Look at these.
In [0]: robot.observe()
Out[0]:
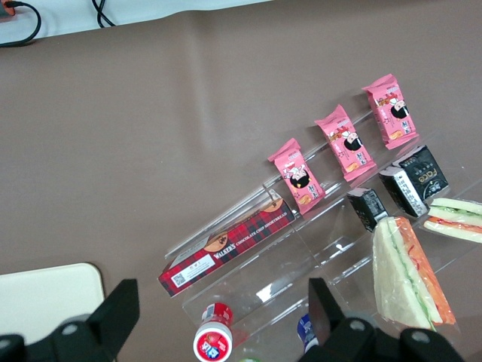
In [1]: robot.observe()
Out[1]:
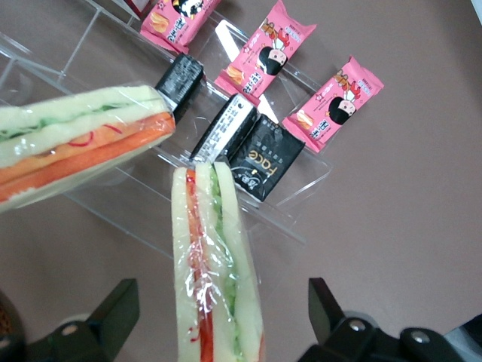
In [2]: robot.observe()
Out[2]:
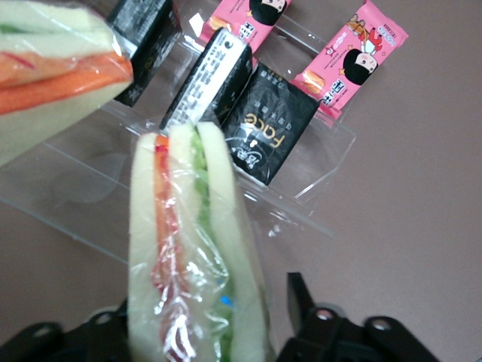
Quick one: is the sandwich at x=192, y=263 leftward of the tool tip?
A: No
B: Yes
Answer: B
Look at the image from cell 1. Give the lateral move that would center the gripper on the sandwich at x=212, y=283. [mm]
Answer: left: 10 millimetres
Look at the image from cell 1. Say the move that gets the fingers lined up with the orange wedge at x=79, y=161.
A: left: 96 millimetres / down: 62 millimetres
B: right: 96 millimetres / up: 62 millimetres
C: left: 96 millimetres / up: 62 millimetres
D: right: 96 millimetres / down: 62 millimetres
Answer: C
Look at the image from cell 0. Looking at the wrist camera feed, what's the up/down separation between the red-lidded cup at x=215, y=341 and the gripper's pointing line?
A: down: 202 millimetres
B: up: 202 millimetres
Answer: A
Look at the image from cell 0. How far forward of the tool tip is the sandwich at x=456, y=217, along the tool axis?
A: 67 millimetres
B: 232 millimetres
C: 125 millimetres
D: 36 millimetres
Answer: B
